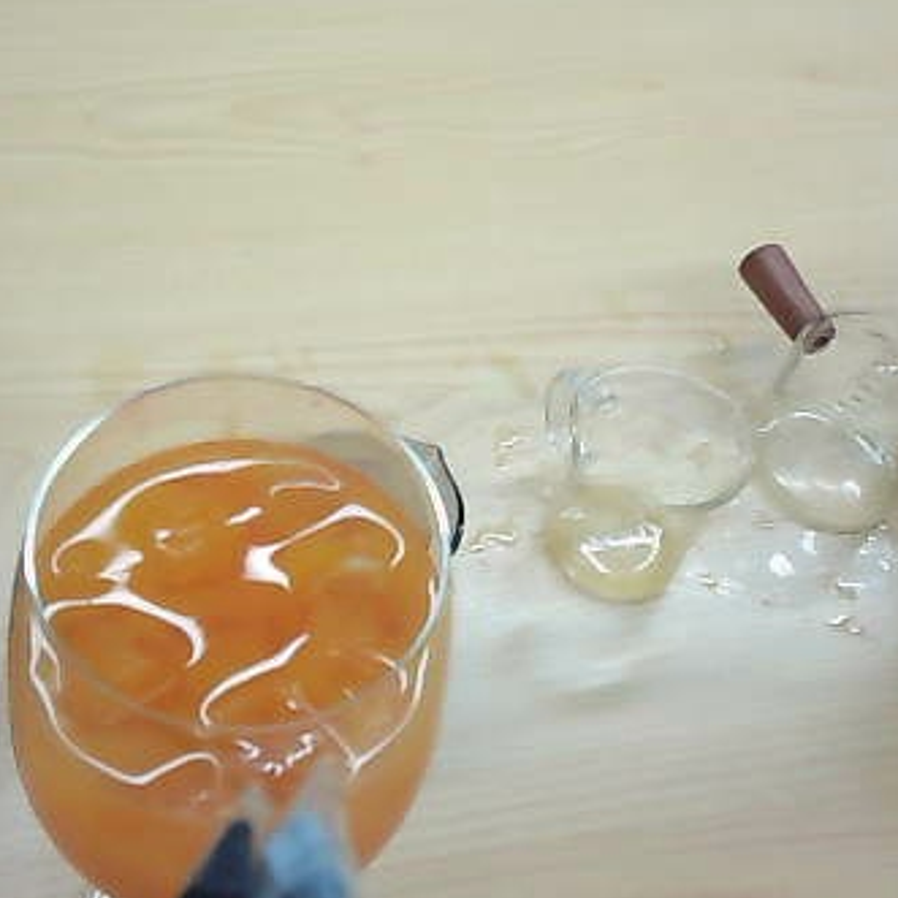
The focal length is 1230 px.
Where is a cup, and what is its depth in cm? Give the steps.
Location: (652, 443)
Endpoints: (563, 481), (742, 485)
Span in pixels = sqrt((742 - 563)^2 + (485 - 481)^2) = 179 px
True span ≈ 6.8 cm
Distance from the camera = focal length * true span / span in pixels = 1230 * 6.8 / 179 = 46.7 cm
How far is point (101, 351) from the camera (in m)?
0.47
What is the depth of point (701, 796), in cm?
38.2
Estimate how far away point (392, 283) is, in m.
0.51
